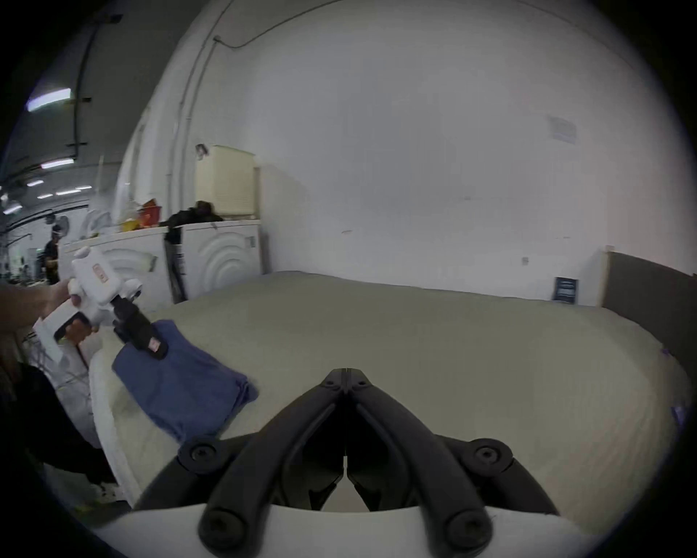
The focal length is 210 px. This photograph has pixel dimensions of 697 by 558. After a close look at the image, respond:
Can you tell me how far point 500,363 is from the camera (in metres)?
0.355

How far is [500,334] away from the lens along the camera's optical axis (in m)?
0.474

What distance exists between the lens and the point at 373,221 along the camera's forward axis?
3.522ft

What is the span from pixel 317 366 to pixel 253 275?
1.039m

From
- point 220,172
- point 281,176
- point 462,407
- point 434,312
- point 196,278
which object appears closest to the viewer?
point 462,407

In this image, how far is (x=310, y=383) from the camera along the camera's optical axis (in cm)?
34.1

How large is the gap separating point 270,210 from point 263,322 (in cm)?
102.1

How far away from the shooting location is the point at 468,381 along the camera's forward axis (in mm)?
321

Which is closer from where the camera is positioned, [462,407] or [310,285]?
[462,407]

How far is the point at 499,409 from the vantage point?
23.7 centimetres

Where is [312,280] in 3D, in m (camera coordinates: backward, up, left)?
(-1.092, -0.006, 0.192)

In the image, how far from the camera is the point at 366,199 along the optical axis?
3.489 feet

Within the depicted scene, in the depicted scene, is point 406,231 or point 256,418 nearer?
point 256,418

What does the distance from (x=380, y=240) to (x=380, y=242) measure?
1.4 centimetres

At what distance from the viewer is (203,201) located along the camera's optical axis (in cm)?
94.2

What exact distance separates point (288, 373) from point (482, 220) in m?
1.023

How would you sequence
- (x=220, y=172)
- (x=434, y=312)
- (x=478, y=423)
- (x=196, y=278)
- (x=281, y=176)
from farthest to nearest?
(x=281, y=176), (x=220, y=172), (x=196, y=278), (x=434, y=312), (x=478, y=423)

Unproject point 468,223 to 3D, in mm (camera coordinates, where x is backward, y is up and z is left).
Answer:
(-879, 272, -587)

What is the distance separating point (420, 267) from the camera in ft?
3.353

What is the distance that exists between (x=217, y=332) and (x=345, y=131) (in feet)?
3.920

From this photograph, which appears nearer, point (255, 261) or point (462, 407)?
point (462, 407)

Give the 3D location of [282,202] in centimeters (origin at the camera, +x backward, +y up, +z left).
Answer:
(-128.3, 52.0, 44.2)

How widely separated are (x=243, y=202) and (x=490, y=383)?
1.495 metres
